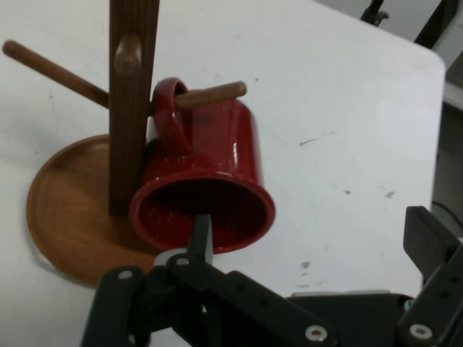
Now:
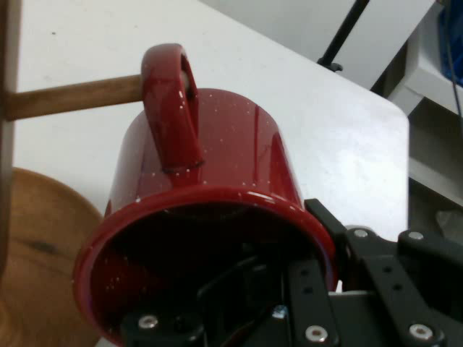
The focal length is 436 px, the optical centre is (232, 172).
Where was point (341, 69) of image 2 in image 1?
[387, 16]
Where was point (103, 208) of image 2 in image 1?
hidden
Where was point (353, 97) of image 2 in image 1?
[393, 50]
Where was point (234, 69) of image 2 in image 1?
[284, 37]
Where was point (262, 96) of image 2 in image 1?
[309, 59]
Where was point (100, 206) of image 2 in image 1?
hidden
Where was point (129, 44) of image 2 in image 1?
[197, 26]
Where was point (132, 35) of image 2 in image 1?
[199, 17]
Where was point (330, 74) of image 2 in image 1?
[373, 29]
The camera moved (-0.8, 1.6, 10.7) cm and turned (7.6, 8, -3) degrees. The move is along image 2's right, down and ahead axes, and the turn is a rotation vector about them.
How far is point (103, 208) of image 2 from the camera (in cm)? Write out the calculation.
Same point in image 1: hidden, so can't triangulate
Depth by eye ≈ 30.4 cm
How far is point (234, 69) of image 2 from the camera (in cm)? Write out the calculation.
Same point in image 1: (284, 37)
Lens distortion: small
With the camera's turn undone = (284, 37) rotated by (-7.6, -8, 3) degrees = (227, 100)
Shift in y = 100 − 69 = 31 px
Pixels from centre = 100 − 172 = -72 px
Depth = (focal length × move down − pixels from centre × move ahead) ÷ shift = (436 × 1.6 − (-72) × 10.7) ÷ 31 = (697.6 − (-770.4)) ÷ 31 = 1468 ÷ 31 = 47.4 cm
